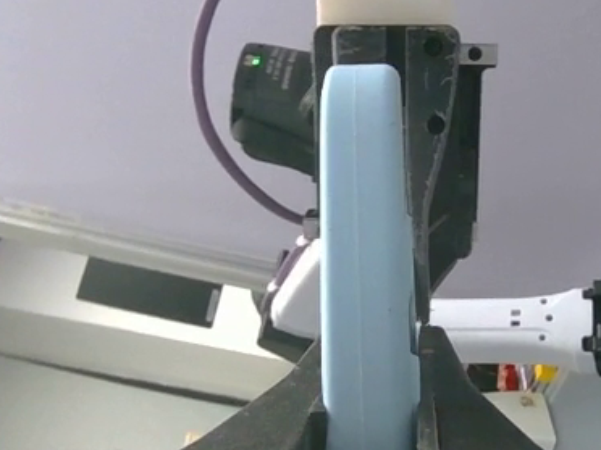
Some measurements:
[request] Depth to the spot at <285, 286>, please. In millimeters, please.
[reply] It's about 601 mm away.
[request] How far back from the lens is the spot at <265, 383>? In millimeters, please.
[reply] The depth is 3507 mm.
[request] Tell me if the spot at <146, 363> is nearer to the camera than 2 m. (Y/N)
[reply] N
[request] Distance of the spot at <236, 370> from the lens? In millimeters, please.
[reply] Its depth is about 3499 mm.
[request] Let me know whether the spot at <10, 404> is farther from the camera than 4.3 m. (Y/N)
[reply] N
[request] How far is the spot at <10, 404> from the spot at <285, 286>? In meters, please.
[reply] Approximately 3.226 m.
